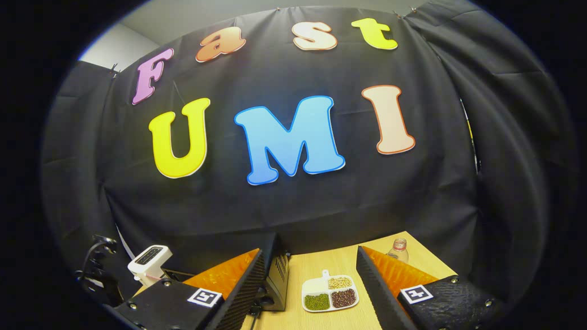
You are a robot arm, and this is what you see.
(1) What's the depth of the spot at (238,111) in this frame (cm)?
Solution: The depth is 56.3 cm.
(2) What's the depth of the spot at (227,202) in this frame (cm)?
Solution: The depth is 60.0 cm.
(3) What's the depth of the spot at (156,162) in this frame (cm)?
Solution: The depth is 57.9 cm.
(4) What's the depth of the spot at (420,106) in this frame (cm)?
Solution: The depth is 53.2 cm.
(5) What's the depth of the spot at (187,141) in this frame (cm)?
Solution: The depth is 57.5 cm.
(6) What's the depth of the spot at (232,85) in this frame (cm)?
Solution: The depth is 55.3 cm.
